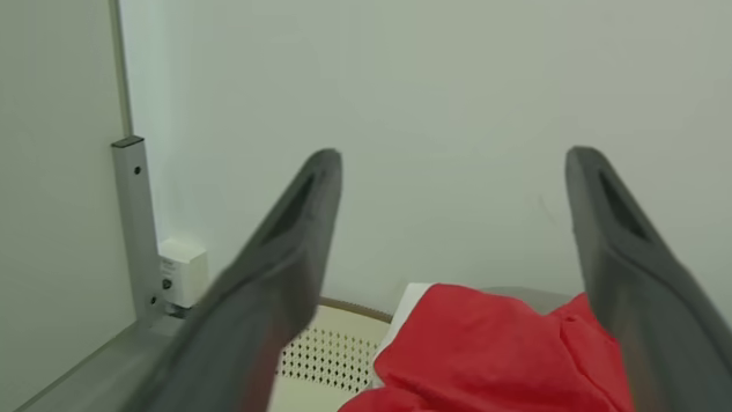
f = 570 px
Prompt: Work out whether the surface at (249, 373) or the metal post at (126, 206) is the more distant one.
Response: the metal post at (126, 206)

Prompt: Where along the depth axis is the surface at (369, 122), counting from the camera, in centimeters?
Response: That's 70.9 centimeters.

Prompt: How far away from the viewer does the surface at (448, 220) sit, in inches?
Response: About 27.5 inches.

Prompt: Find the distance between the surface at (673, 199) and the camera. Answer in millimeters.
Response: The surface at (673, 199) sits about 561 millimeters away.

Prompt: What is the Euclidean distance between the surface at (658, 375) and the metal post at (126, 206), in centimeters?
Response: My estimate is 87.8 centimeters.

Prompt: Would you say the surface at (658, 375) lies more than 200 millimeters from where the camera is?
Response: No

